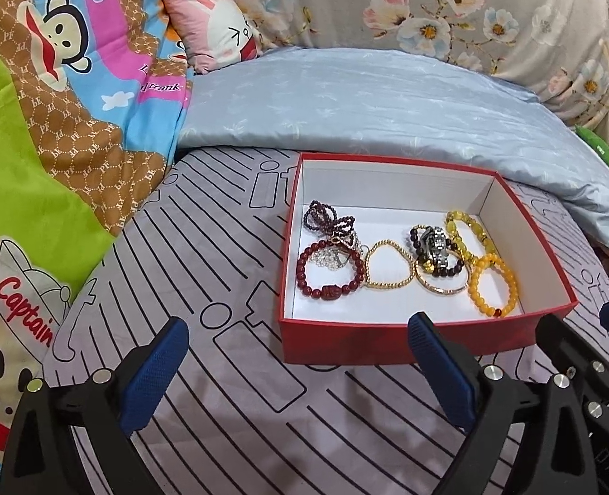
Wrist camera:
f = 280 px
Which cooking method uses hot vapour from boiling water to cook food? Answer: Steaming
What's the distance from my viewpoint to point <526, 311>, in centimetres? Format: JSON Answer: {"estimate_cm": 19.8}
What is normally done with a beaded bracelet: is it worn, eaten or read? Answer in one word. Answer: Worn
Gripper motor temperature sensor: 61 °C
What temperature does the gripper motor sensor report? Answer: The gripper motor sensor reports 61 °C.
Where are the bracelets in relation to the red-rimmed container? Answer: The bracelets are inside the red-rimmed box.
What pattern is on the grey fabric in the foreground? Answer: Dark stripes and outlined shapes
